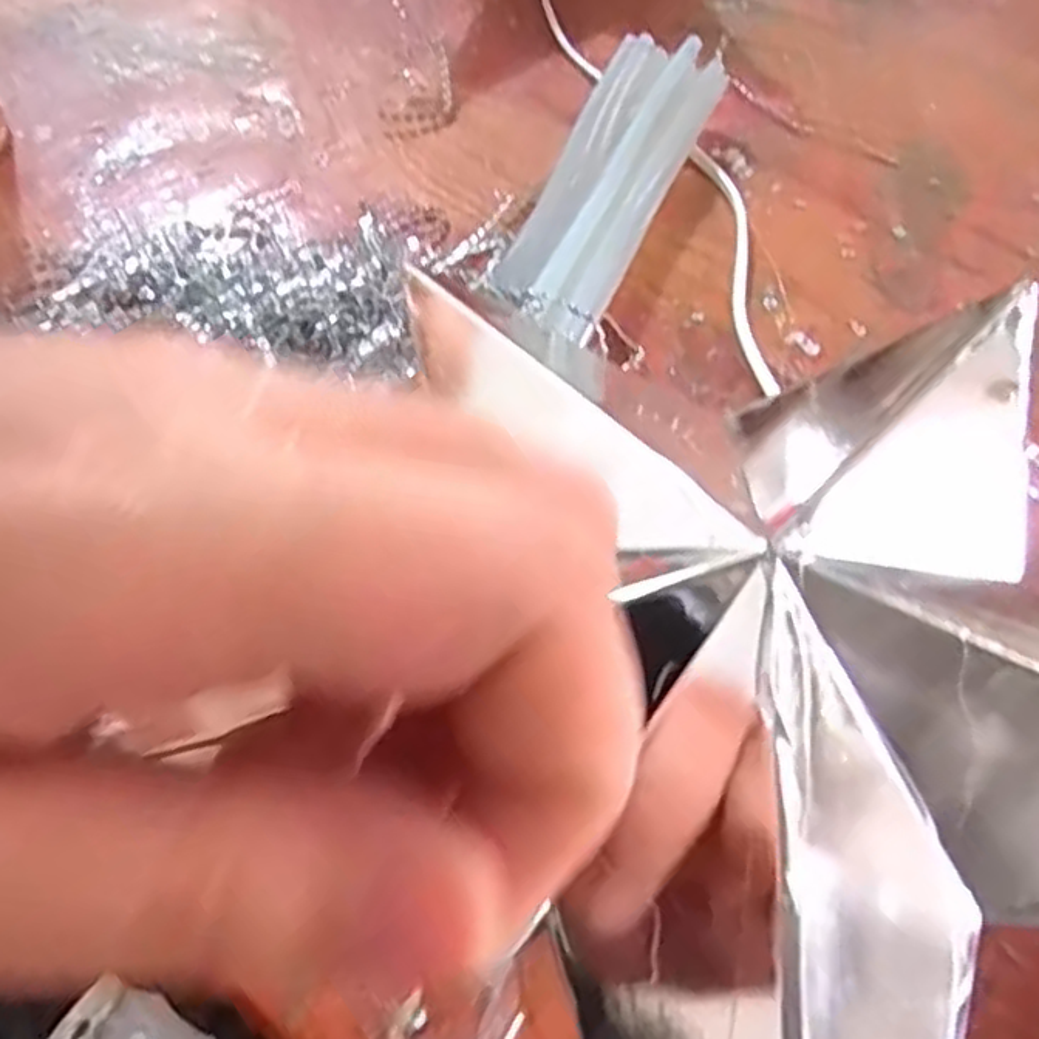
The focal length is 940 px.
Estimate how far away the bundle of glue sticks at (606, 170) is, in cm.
36.3
